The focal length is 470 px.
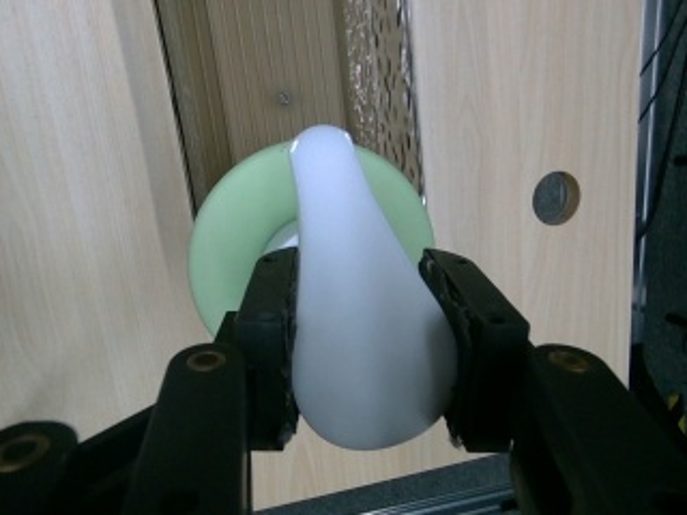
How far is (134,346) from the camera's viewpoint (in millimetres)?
370

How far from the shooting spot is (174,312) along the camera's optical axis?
0.371 meters

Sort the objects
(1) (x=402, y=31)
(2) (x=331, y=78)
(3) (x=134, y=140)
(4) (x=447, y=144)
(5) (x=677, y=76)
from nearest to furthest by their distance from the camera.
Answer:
(1) (x=402, y=31) → (3) (x=134, y=140) → (2) (x=331, y=78) → (4) (x=447, y=144) → (5) (x=677, y=76)

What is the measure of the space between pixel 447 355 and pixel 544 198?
1.286ft

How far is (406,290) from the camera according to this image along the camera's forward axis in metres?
0.088

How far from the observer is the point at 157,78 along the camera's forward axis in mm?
336

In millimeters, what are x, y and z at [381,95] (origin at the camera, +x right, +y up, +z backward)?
(29, 126, -365)

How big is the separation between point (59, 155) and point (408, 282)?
336 mm

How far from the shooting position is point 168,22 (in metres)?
0.328

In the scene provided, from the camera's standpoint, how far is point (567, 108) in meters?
0.417

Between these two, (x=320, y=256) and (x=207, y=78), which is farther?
(x=207, y=78)

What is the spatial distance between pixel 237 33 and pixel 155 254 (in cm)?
17.9

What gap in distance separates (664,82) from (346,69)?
113.1cm

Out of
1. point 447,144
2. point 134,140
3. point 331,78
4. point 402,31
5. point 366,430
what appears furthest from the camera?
point 447,144

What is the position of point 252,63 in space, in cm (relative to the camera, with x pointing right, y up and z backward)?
(-6.9, 14.7, -34.9)

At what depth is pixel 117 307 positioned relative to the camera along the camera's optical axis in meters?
0.360

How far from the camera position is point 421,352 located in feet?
0.272

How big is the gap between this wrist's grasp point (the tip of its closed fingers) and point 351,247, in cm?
2.1

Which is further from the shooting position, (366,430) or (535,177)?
(535,177)

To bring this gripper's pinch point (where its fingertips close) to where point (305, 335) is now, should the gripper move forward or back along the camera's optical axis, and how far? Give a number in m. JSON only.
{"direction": "back", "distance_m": 0.029}

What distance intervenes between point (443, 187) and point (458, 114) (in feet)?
0.202

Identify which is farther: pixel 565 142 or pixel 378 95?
pixel 565 142

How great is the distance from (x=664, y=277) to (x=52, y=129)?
4.679 feet

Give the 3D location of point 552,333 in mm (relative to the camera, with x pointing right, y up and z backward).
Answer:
(202, -74, -461)

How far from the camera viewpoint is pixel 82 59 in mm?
322

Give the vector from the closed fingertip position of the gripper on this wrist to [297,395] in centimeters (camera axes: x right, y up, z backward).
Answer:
(-1.2, -1.8, 2.9)

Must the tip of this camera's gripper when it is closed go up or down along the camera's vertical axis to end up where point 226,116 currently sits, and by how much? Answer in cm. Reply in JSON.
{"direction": "up", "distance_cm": 11.4}
